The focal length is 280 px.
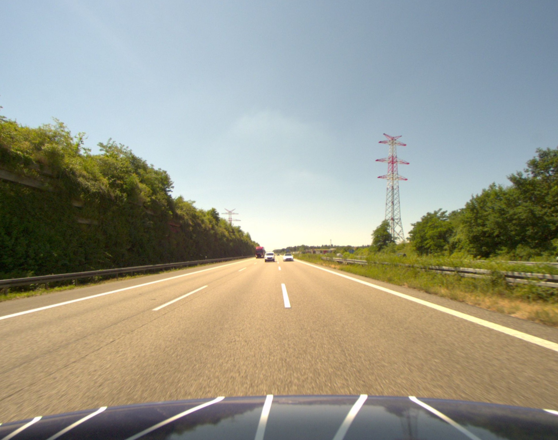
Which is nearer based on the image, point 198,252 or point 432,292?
point 432,292

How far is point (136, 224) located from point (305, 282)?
20824mm

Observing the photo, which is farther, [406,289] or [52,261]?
[52,261]

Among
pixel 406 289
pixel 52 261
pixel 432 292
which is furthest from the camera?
pixel 52 261

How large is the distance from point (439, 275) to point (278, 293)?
21.5ft

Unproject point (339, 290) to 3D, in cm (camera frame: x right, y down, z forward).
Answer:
(246, 295, 1132)

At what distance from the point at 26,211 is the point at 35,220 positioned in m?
0.67

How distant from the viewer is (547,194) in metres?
33.7

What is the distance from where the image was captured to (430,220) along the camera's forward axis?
2194 inches

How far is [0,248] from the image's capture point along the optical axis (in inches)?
523

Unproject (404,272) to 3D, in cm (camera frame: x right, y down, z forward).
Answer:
(608, 261, 1349)

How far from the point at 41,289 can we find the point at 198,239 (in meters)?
35.8

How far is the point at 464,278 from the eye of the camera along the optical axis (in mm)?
9926

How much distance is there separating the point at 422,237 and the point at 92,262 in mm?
57948

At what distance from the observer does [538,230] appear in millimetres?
31782

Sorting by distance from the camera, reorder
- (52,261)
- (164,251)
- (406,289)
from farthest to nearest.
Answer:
(164,251) → (52,261) → (406,289)

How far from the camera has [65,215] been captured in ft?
61.3

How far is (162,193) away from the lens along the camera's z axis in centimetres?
3779

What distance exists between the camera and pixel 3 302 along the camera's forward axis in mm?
9881

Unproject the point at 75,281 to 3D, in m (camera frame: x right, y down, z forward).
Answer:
(-11.36, 3.46, 14.72)

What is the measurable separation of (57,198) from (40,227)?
3.34 meters

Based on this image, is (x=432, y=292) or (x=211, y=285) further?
(x=211, y=285)

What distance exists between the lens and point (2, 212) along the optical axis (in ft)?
46.4
